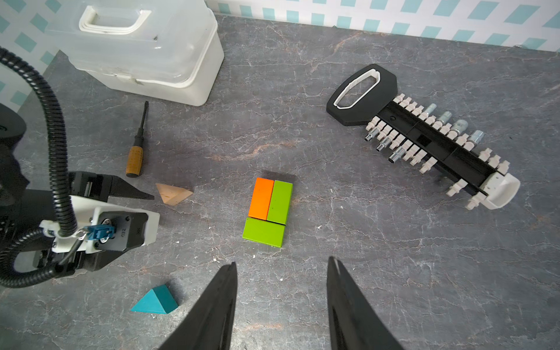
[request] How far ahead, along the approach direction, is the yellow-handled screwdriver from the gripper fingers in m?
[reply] about 0.286m
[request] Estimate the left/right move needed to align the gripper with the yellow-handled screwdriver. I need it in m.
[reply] left by 0.272m
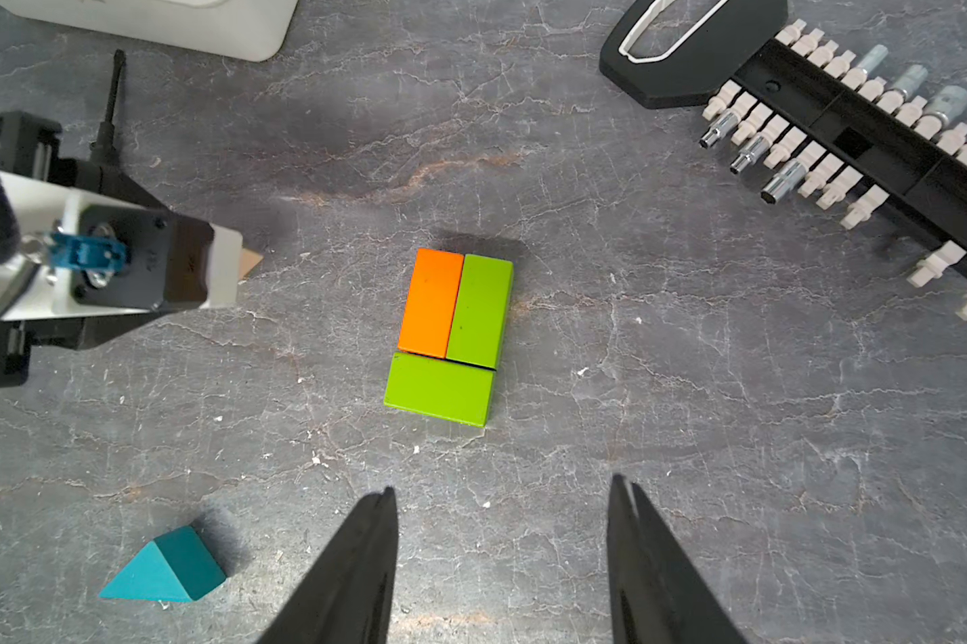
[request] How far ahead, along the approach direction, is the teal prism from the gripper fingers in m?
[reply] about 0.095m
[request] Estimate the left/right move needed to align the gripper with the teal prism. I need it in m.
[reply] left by 0.181m
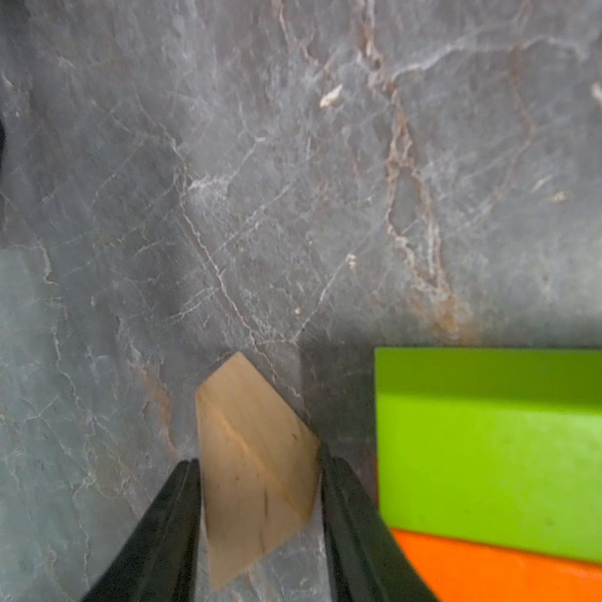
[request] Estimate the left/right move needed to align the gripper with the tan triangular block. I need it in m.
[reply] right by 0.001m
